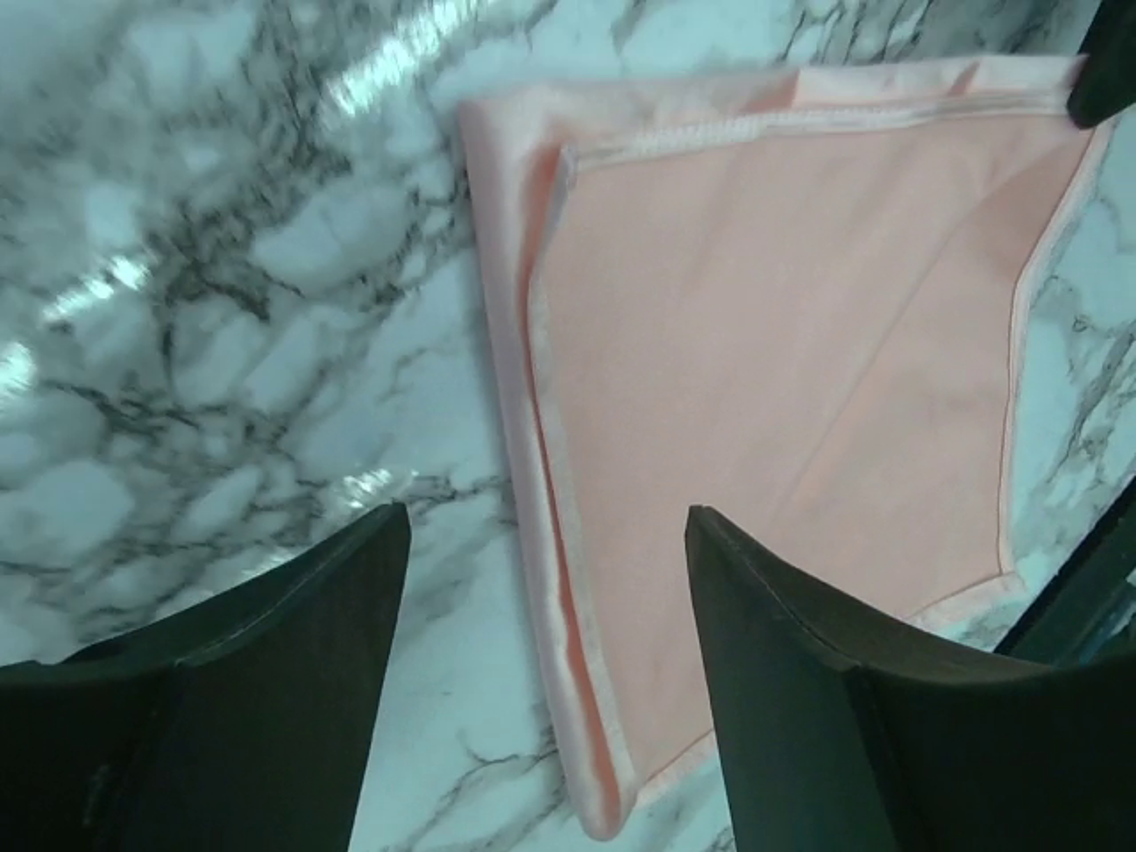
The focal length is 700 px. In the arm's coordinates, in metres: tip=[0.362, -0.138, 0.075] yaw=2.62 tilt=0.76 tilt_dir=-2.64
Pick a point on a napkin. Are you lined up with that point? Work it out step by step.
Napkin: pixel (781, 338)
Spot straight below the gripper: (454, 450)
Error right in the image ~ 0.122 m
Error up in the image ~ 0.027 m
Image right, in the arm's axes = (cos(yaw), sin(yaw)) = (cos(2.62), sin(2.62)) = (-0.867, 0.498)
Image up, in the arm's axes = (-sin(yaw), cos(yaw)) = (-0.498, -0.867)
Move = error right * image right + error up * image up = 0.122 * (-0.867, 0.498) + 0.027 * (-0.498, -0.867) = (-0.119, 0.037) m
New position = tip + move = (0.362, -0.138) + (-0.119, 0.037) = (0.243, -0.101) m
Length of the move = sqrt((-0.119)**2 + 0.037**2) = 0.125 m
Lined up (within 0.02 m)? 0.125 >= 0.02, so no
